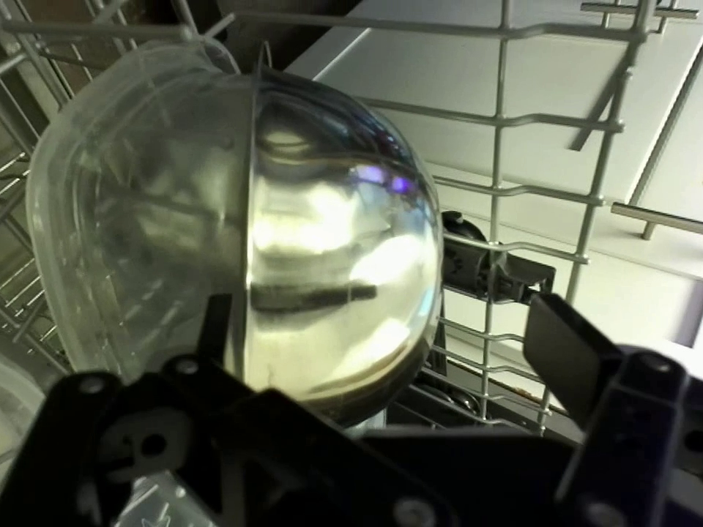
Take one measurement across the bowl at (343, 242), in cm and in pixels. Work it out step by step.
Real size ≈ 15.4 cm
Edge pixels: (27, 180), (441, 267)
Apparent size = √((441 − 27)² + (267 − 180)²) = 423 px
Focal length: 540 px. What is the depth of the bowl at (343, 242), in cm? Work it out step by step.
Depth = focal length × real size / apparent size = 540 × 15.4 / 423 = 19.7 cm
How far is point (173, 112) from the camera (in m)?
0.184
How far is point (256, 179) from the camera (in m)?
0.169
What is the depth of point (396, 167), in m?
0.203
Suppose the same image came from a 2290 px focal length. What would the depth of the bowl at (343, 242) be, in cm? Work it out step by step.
Depth = focal length × real size / apparent size = 2290 × 15.4 / 423 = 83.4 cm
